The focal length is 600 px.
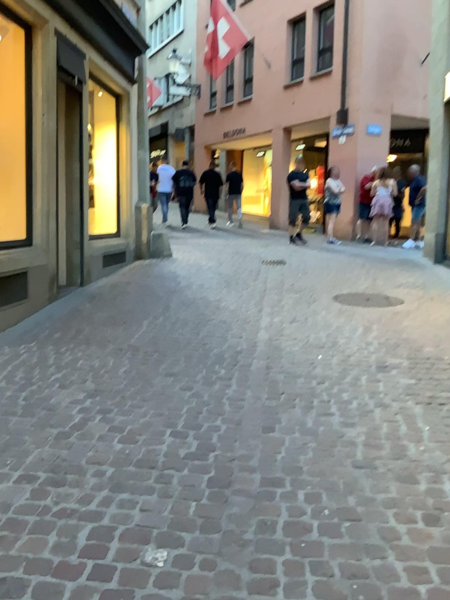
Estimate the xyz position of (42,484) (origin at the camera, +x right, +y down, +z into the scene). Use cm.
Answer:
(-72, 73, 239)

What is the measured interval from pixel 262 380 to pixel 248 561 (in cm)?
176

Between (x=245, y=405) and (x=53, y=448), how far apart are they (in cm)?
106

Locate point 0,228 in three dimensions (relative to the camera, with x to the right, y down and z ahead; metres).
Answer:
(-1.82, -0.58, 4.80)

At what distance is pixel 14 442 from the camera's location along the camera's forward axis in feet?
9.02

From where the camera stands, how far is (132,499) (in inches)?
91.5

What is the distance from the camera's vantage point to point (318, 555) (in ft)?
6.60

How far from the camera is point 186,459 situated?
266cm

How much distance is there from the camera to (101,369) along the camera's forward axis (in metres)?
3.81

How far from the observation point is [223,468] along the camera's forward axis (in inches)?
102

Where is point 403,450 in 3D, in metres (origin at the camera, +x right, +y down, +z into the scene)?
(0.80, 0.68, 2.76)

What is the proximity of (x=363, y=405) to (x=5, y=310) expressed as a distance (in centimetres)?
290

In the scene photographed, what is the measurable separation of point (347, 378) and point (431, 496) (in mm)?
1385

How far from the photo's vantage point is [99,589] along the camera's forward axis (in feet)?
6.02

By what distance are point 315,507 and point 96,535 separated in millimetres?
811

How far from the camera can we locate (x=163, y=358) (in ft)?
13.4

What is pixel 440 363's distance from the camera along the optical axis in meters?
3.98
